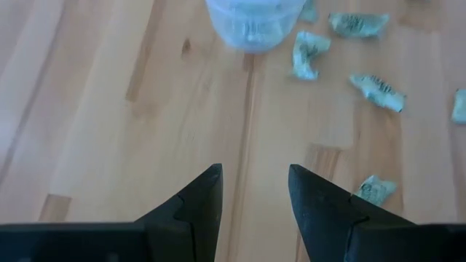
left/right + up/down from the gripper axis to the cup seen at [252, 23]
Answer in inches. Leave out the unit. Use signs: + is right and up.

[0.1, 2.9]

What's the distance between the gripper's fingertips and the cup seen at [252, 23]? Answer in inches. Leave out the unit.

5.1

